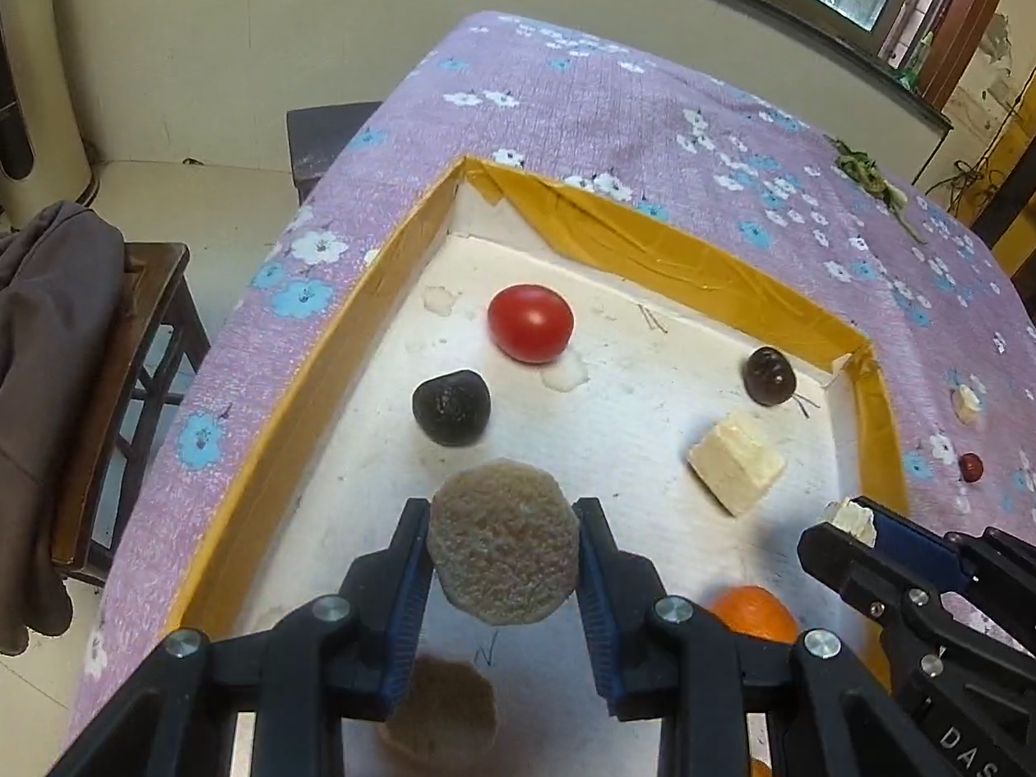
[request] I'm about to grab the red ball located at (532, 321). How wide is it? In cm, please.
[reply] 3.2 cm
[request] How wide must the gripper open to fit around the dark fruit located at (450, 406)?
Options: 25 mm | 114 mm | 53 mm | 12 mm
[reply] 25 mm
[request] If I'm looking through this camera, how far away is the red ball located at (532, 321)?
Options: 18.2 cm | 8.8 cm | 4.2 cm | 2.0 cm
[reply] 18.2 cm
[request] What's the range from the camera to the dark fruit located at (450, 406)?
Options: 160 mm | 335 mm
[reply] 160 mm
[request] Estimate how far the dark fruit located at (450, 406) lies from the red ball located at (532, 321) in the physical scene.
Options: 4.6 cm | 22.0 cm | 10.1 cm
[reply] 4.6 cm
